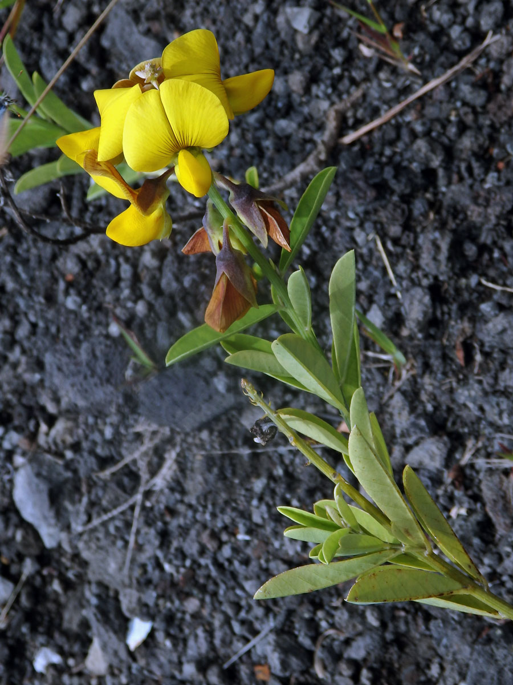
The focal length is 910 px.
Operator: Does the yellow flower @ (163,129) fit in 2 inches of space side to side?
Robot: Yes.
Operator: Along its longest axis, how long is the green leaf @ (319,575)? Give it in inches.
Robot: 1 inch.
Operator: How far does the camera sit from the green stem @ (263,265)? Give it in inches.
Robot: 8 inches.
